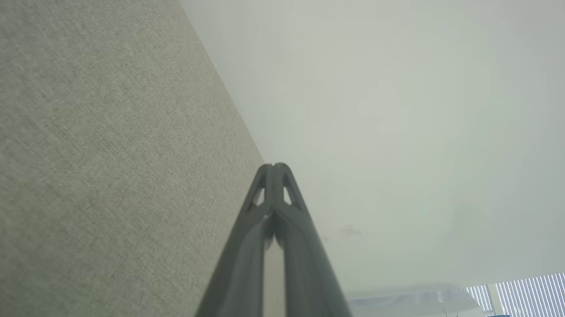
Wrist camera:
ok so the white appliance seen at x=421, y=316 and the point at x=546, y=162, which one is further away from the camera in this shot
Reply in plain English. It's the white appliance seen at x=421, y=316.
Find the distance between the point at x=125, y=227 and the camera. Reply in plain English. 0.174 m, roughly.
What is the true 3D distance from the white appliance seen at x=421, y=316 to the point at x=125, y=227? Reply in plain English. I'd say 1.284 m.
